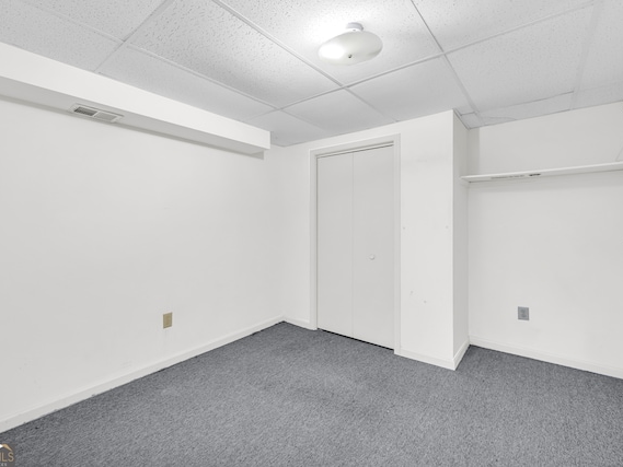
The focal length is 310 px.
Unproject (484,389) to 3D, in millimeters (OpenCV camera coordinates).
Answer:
(1345, 1225, 2464)

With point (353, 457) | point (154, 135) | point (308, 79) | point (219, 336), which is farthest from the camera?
point (219, 336)

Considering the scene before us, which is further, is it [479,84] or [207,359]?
[207,359]

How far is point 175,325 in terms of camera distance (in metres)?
2.79

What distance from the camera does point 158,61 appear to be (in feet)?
6.25

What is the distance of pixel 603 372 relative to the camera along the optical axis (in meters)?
2.74

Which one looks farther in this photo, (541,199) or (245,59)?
(541,199)

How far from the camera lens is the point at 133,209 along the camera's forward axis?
8.13 ft

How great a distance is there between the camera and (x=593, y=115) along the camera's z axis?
9.09ft

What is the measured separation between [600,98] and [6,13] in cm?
401

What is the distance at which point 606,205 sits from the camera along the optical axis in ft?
8.96

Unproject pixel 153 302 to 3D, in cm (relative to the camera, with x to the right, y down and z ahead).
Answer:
(-140, 61, 263)

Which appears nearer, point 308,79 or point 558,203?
point 308,79

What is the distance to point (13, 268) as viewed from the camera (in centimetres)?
187

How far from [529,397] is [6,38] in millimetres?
4129

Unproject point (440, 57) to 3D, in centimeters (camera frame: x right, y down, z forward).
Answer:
(79, -109, 194)

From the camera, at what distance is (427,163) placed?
116 inches

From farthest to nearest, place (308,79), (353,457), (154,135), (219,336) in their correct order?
(219,336) → (154,135) → (308,79) → (353,457)

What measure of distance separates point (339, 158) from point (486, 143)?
151 centimetres

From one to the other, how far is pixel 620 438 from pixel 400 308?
1596 mm

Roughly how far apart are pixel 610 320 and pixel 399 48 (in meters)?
2.89

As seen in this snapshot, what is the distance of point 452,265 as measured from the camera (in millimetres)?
2833

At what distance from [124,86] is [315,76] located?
55.6 inches
